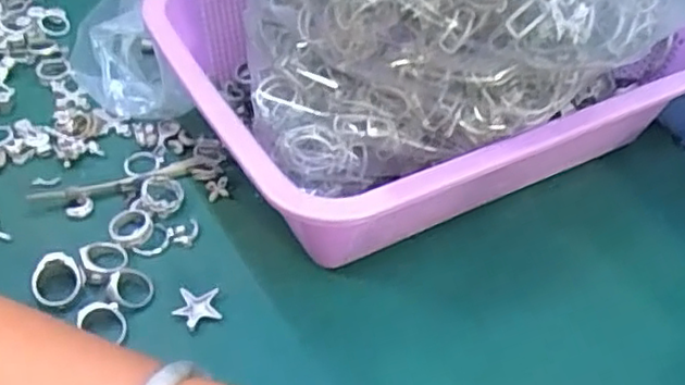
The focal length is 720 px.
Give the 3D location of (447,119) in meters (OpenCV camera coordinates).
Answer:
(0.050, -0.035, 0.347)

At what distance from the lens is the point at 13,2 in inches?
21.07

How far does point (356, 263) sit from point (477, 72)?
0.127 metres

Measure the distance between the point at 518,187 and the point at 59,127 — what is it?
28.4 cm

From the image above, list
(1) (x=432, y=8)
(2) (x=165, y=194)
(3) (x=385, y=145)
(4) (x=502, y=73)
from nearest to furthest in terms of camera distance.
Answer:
1. (1) (x=432, y=8)
2. (4) (x=502, y=73)
3. (3) (x=385, y=145)
4. (2) (x=165, y=194)

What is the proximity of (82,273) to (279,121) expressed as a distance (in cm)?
12.8

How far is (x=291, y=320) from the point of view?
0.370 metres

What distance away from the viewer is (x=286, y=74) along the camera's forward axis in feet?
1.218

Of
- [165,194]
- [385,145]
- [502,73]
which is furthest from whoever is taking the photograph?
[165,194]

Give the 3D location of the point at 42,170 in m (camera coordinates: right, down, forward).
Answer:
(-0.177, -0.013, 0.428)

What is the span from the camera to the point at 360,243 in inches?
14.30

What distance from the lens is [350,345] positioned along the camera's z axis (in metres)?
0.366

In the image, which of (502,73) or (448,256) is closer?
(502,73)

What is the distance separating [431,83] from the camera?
0.337 m

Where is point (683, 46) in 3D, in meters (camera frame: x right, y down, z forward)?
(0.209, -0.090, 0.444)

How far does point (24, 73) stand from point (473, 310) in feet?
1.094

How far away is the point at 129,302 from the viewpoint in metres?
0.365

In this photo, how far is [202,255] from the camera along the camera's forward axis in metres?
0.395

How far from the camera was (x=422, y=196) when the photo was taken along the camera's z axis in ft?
1.075

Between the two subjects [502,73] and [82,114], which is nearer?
[502,73]

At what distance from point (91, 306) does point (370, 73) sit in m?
0.178

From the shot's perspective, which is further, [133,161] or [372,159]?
[133,161]

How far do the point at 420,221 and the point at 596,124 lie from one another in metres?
0.104
